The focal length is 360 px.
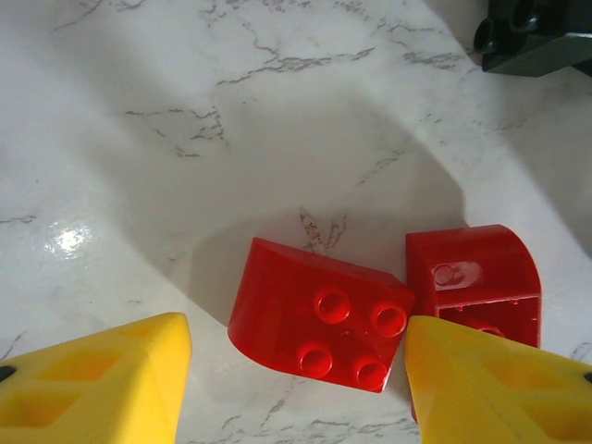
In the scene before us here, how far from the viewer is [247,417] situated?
4.80 inches

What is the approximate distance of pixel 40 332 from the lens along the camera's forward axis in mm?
111

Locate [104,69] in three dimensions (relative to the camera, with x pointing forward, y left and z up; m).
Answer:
(0.102, 0.054, 0.043)

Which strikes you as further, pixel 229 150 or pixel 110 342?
pixel 229 150

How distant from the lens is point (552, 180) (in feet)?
0.39

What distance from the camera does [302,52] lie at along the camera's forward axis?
0.350ft

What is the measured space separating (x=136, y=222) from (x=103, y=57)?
48 mm

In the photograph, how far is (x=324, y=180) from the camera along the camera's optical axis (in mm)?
113

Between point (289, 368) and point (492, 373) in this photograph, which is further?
point (289, 368)

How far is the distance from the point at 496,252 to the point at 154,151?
0.10 m

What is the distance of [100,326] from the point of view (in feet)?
0.37

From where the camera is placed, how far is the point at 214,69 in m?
0.10

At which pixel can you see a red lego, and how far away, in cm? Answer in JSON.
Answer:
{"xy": [319, 316], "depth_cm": 9.5}

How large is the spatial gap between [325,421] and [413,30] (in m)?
0.13

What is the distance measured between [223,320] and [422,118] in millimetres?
90

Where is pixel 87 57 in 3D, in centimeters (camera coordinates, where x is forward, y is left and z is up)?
(10.1, 5.9, 4.6)

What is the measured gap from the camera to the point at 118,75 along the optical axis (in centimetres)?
10.3

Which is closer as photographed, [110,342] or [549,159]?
[110,342]
